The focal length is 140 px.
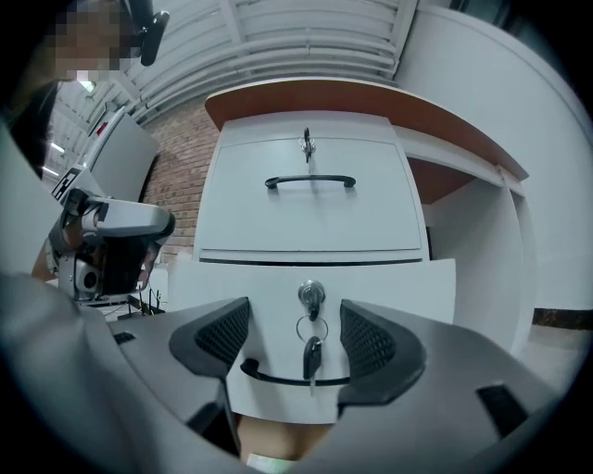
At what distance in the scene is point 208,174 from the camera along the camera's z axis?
7.85 inches

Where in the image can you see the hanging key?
(312, 356)

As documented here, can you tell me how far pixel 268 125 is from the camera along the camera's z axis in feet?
0.69

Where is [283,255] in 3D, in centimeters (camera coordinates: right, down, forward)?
(-1.2, 2.7, 16.4)

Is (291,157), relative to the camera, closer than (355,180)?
No

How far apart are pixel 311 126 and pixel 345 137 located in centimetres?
5.9

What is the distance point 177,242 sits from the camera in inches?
30.92

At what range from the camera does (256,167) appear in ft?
0.63

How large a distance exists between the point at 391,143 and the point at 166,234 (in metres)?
0.34

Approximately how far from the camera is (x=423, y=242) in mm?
151

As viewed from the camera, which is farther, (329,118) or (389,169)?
(329,118)

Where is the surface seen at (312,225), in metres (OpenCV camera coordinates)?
(0.023, -0.010, 0.168)

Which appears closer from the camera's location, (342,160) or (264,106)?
(342,160)

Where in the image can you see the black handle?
[281,380]

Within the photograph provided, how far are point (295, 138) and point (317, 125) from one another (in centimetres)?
4.9

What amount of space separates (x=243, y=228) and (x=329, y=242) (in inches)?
4.32

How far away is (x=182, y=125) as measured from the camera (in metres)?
1.06

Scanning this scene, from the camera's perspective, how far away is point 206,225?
18.0 cm

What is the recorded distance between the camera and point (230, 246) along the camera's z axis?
0.17 m
